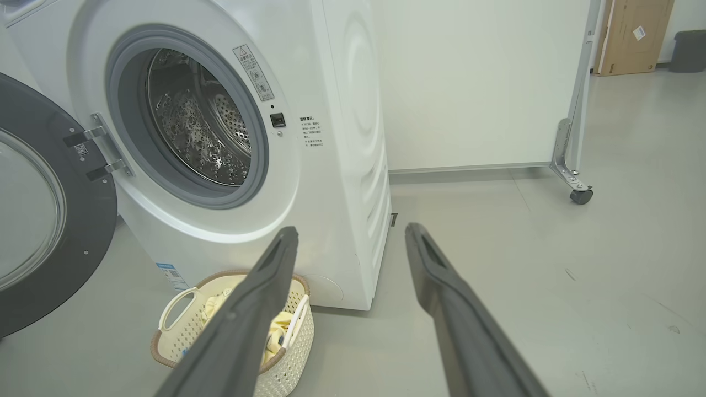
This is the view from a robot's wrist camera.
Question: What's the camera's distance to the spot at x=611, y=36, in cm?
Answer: 228.5 cm

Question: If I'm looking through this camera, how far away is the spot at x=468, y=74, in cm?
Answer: 89.9 cm

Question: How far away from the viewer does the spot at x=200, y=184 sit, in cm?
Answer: 58.6 cm

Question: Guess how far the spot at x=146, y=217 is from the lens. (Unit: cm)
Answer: 62.5 cm

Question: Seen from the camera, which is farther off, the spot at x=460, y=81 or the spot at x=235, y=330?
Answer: the spot at x=460, y=81

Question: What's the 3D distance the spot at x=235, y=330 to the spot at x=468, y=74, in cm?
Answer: 103.0 cm

